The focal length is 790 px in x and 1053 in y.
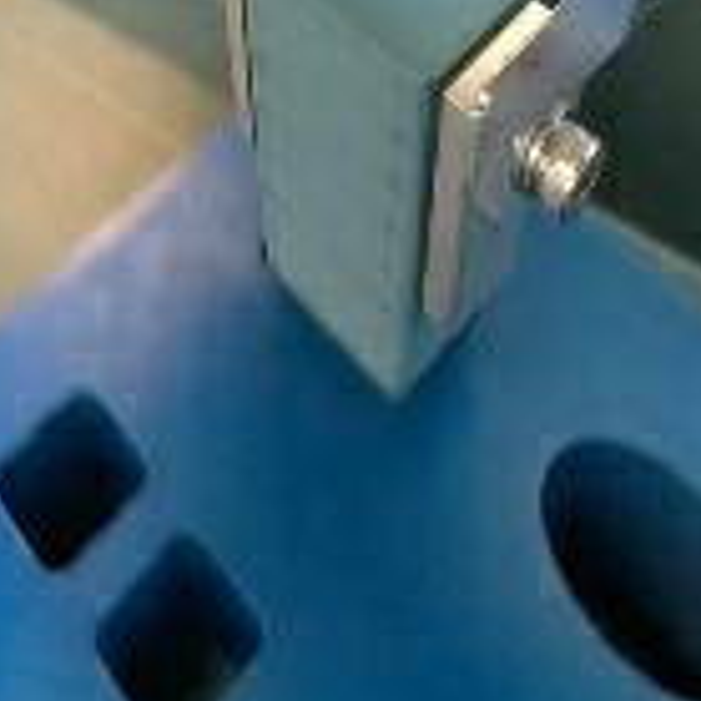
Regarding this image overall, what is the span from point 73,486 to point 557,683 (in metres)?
0.103

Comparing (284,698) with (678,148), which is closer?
(284,698)

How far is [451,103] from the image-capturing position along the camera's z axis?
0.106 metres

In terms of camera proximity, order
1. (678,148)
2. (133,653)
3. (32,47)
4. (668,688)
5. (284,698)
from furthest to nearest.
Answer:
(32,47)
(678,148)
(668,688)
(133,653)
(284,698)

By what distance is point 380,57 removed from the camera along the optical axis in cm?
10.8

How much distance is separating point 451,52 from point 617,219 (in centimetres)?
15.2

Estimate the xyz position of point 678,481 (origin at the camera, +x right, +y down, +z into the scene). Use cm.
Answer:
(6.3, 1.9, 15.3)

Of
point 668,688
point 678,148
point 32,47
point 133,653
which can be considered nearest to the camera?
point 133,653

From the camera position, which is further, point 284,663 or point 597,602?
point 597,602

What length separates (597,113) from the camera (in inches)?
9.20

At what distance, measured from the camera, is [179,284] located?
0.544ft

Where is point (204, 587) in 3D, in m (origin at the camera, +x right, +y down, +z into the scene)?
(-0.029, 0.035, 0.154)

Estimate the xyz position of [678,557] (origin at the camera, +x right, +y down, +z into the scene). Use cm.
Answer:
(6.7, 3.2, 16.2)

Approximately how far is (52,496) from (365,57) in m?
0.099

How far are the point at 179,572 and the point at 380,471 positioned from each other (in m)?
0.041

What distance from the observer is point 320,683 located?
0.131m

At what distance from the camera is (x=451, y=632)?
0.136m

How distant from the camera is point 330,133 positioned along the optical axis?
125mm

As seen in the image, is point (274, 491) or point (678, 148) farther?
point (678, 148)

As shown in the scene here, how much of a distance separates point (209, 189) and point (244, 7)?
5.4 centimetres

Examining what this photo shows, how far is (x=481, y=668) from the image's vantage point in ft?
0.438

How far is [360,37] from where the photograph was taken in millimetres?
110

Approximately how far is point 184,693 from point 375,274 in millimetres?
90
